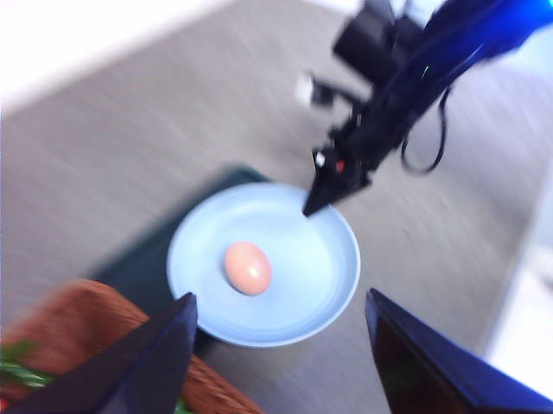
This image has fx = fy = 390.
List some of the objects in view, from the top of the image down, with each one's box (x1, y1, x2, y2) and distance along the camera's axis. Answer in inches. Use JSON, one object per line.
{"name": "dark green tray", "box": [92, 167, 268, 316], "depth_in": 18.5}
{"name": "light blue plate", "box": [168, 183, 360, 348], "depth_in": 17.3}
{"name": "orange egg", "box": [225, 242, 271, 295], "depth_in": 15.9}
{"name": "brown basket", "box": [0, 279, 264, 414], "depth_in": 15.8}
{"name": "green leafy vegetable", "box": [0, 360, 54, 388], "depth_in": 13.4}

